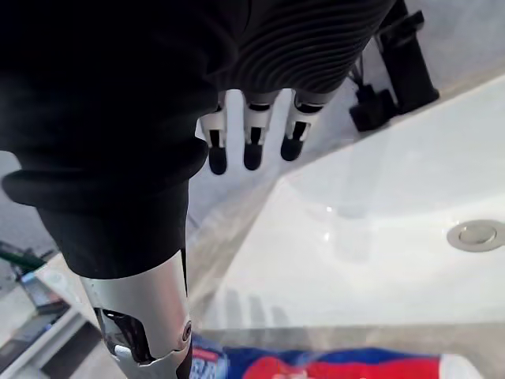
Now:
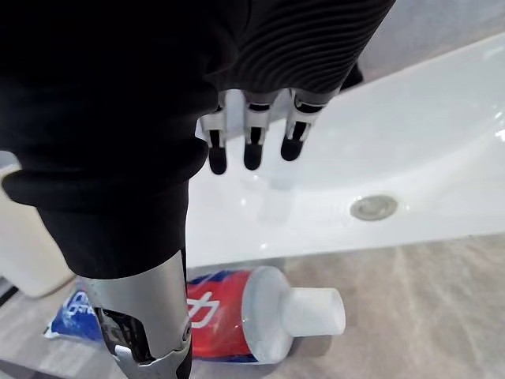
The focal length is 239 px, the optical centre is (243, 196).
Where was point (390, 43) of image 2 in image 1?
[463, 52]
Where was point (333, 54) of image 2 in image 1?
on the gripper
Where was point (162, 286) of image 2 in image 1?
on the gripper
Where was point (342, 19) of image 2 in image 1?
on the gripper
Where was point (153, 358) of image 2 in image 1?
on the gripper
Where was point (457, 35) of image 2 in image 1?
out of view
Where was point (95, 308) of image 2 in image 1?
on the gripper
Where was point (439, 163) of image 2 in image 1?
out of view
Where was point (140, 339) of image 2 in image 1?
on the gripper
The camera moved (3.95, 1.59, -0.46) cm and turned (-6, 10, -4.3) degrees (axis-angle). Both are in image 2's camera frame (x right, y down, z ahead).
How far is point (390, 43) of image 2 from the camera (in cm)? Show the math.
Match in image 1: (463, 52)
Lens distortion: too large to triangulate
Depth by eye ≈ 34.3 cm
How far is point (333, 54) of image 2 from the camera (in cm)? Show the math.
Match in image 1: it moves with the camera, so can't triangulate
Depth by eye ≈ 7.7 cm
